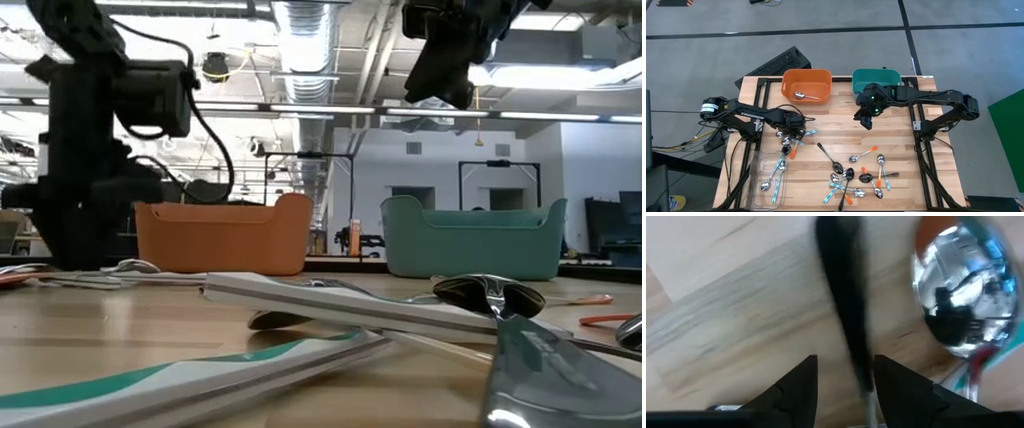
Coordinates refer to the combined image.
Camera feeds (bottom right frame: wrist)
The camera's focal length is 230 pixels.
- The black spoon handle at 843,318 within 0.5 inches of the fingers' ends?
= No.
